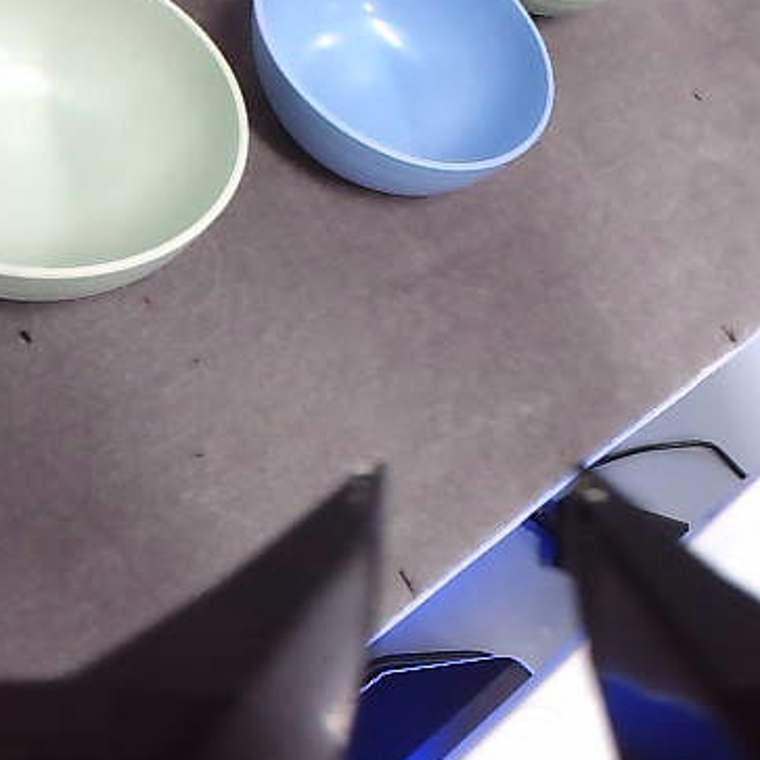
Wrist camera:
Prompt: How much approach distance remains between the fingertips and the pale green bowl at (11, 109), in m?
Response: 0.249m along the approach axis.

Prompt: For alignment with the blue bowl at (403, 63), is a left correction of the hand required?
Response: Yes

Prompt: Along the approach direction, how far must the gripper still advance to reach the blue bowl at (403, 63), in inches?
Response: Roughly 14.3in.

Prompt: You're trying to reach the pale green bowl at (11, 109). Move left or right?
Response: The pale green bowl at (11, 109)? left.

